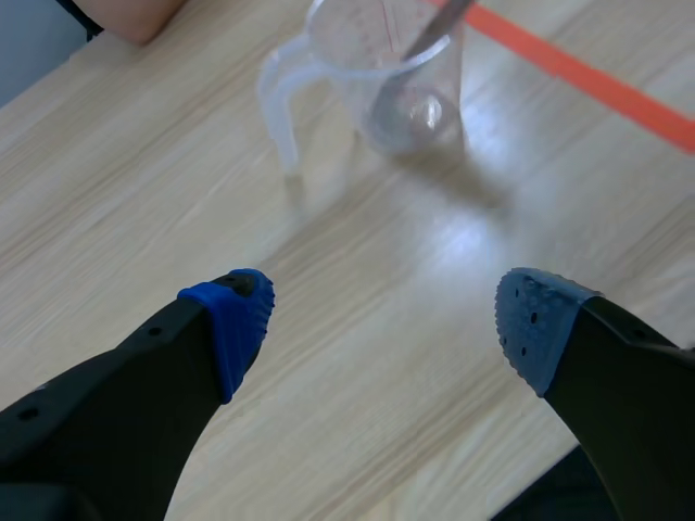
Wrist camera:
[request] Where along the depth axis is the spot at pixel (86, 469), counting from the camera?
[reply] Somewhere near 0.067 m.
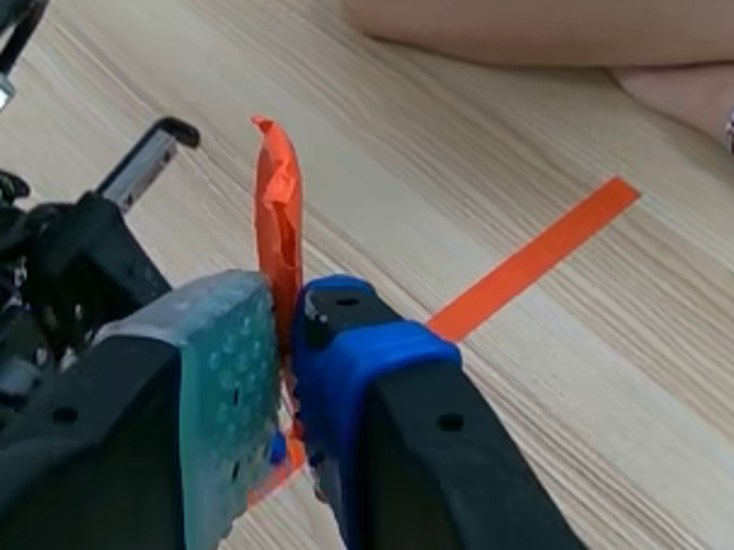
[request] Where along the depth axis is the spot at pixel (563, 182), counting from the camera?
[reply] Somewhere near 0.536 m.
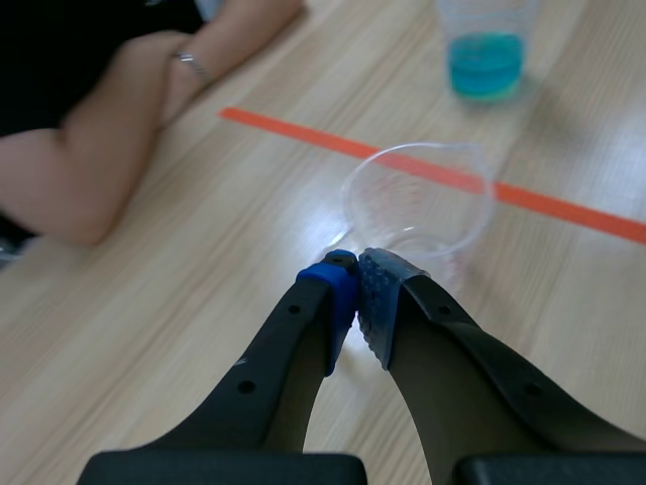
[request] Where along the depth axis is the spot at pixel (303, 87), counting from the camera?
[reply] Somewhere near 0.492 m.
